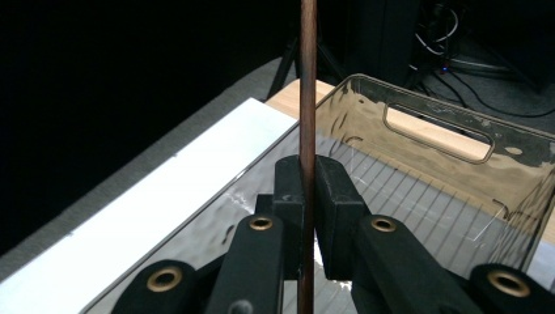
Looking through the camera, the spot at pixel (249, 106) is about 14 inches away.
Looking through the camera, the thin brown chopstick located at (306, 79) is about 4 inches away.
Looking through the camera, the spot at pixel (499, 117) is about 46 inches away.
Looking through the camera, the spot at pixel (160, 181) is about 12 inches away.
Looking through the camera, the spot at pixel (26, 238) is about 40 inches away.
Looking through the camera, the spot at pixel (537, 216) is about 6 inches away.
